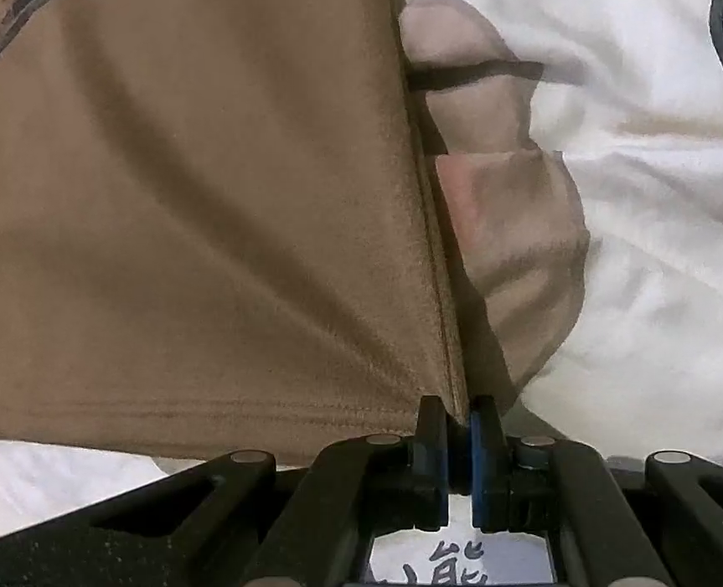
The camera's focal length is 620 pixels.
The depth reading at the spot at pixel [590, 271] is 16.5 centimetres.
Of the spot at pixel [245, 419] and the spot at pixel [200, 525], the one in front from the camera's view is the spot at pixel [200, 525].
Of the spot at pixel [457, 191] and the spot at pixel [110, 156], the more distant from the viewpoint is the spot at pixel [110, 156].
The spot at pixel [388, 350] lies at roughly 16.6 centimetres from the camera.
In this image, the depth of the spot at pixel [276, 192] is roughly 19.2 centimetres.
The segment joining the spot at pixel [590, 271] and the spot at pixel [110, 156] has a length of 19.1 centimetres.
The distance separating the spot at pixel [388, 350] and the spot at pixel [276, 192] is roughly 6.3 centimetres.
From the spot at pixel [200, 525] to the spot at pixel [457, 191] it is 12.9 centimetres.
